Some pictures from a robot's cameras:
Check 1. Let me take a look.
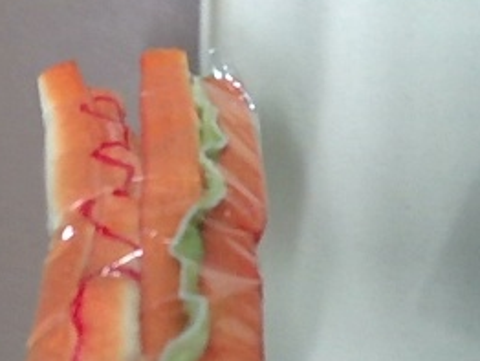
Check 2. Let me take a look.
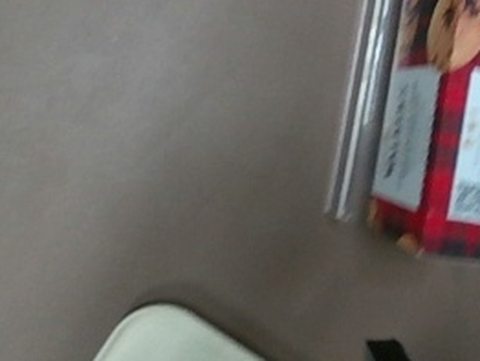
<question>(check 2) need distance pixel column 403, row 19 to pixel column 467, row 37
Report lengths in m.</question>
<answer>Around 0.077 metres</answer>
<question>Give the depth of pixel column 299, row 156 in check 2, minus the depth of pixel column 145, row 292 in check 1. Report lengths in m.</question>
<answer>0.333 metres</answer>
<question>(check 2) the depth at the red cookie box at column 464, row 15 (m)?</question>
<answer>Around 0.340 metres</answer>
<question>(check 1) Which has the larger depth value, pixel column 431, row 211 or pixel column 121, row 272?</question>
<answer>Pixel column 431, row 211</answer>
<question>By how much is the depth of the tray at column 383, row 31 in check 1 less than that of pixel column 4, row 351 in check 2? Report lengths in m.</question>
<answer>0.194 metres</answer>
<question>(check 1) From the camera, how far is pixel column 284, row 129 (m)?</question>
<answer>Around 0.266 metres</answer>
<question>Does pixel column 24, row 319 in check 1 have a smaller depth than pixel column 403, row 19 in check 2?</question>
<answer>Yes</answer>
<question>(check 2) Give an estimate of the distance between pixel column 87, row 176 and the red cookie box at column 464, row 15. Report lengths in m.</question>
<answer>Around 0.241 metres</answer>
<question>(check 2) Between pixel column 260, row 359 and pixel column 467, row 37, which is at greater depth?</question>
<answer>Pixel column 260, row 359</answer>
